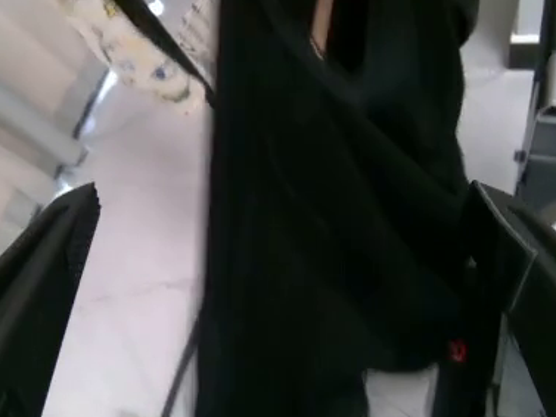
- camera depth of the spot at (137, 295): 128 centimetres
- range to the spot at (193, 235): 131 centimetres
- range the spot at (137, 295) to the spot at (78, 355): 23 centimetres
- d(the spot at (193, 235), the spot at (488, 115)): 78 centimetres
